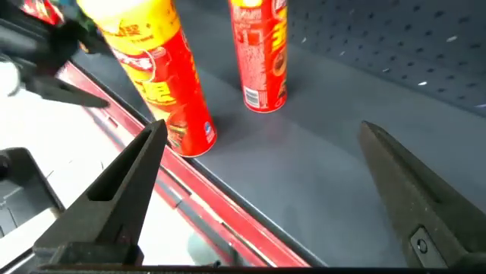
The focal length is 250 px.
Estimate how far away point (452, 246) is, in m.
0.065
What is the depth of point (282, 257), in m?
0.269
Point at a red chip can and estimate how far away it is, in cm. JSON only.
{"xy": [259, 15], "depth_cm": 24.7}
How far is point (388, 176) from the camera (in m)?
0.096
